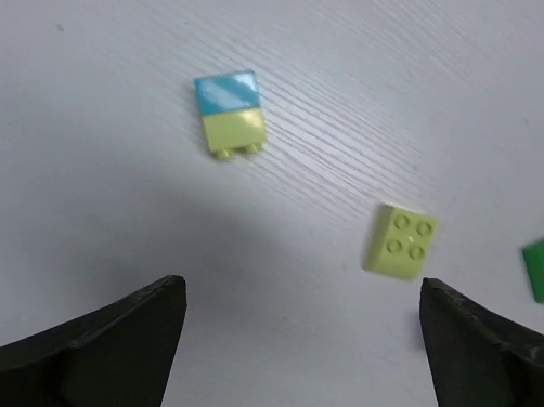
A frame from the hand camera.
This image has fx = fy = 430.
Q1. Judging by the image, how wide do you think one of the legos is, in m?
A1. 0.038 meters

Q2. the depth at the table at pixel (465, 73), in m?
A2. 0.281 meters

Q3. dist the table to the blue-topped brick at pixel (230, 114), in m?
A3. 0.161 meters

